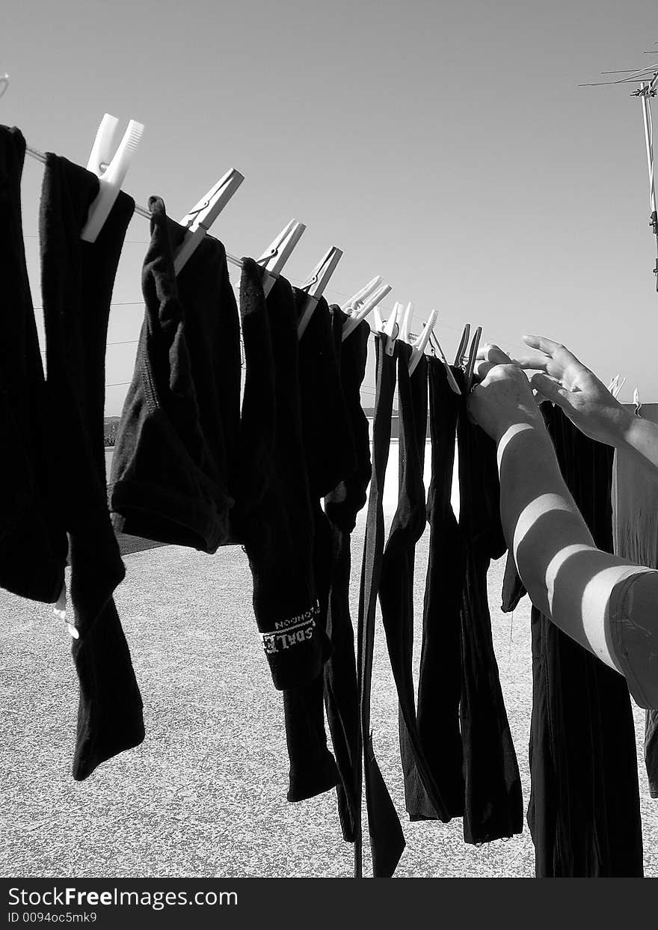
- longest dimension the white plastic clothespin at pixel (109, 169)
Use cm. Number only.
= 7.6
